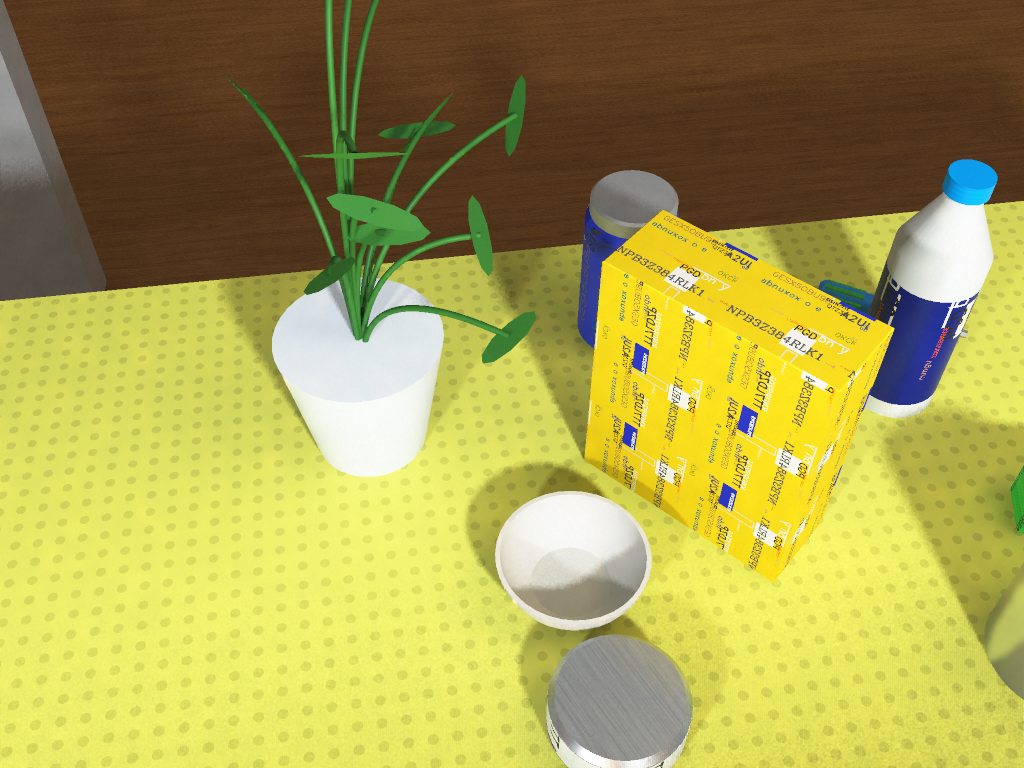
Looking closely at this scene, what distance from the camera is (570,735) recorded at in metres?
0.636

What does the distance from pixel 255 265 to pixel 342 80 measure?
1598 millimetres

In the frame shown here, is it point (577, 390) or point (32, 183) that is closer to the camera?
point (577, 390)

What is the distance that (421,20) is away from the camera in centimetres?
276.4

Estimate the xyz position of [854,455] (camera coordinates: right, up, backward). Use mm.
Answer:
(249, -52, -813)

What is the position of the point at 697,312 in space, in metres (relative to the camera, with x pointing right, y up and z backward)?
(0.105, 0.041, -0.634)

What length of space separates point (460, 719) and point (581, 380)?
0.287 m

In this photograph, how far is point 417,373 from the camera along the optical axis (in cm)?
72.5

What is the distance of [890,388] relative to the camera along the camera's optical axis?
815 millimetres

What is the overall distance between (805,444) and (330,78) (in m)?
0.337

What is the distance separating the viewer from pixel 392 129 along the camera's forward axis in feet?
2.604

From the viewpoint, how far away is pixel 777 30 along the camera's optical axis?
274.3 centimetres

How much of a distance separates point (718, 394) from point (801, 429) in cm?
5.5

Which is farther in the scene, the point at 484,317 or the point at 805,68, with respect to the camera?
the point at 805,68

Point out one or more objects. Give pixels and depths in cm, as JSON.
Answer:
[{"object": "can", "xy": [618, 705], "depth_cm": 64.8}, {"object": "box", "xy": [726, 389], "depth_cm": 65.6}]

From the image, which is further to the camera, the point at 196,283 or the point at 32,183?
the point at 32,183

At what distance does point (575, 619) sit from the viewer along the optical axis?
717 mm

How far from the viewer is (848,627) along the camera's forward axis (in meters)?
0.722
